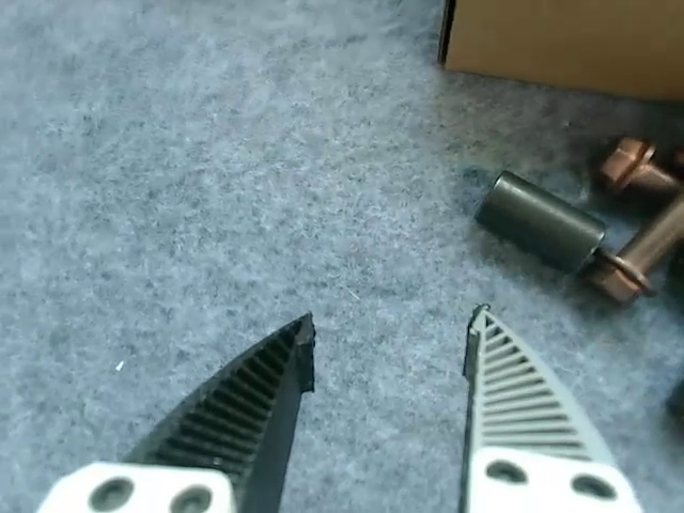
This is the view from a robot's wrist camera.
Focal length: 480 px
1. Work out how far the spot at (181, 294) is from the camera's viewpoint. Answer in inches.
Roughly 6.3 in.
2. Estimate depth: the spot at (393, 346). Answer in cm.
Roughly 15.1 cm.
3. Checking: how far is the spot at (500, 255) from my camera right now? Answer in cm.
Roughly 15.4 cm.
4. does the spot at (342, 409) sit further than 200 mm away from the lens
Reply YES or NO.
NO.
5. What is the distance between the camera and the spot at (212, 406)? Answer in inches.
Roughly 3.7 in.
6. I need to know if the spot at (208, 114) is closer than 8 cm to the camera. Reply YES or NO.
NO.
